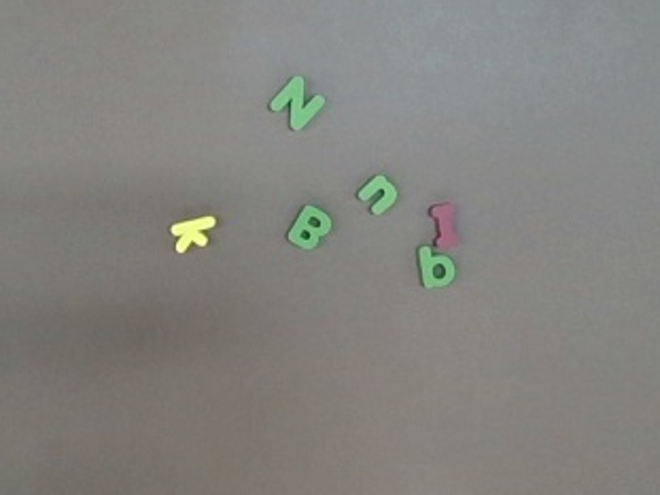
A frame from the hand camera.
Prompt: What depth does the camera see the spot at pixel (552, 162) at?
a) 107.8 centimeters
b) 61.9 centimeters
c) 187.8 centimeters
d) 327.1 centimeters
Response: b

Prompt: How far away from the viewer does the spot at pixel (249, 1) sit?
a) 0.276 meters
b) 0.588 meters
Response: b

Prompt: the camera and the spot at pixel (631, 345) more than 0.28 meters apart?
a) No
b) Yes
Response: b

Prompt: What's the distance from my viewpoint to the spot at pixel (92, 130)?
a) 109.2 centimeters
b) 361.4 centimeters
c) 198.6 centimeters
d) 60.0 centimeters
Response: d

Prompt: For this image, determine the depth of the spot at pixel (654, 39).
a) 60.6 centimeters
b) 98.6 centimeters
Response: a

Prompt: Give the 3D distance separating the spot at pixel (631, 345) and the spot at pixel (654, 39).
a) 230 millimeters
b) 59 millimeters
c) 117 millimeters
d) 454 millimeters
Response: a

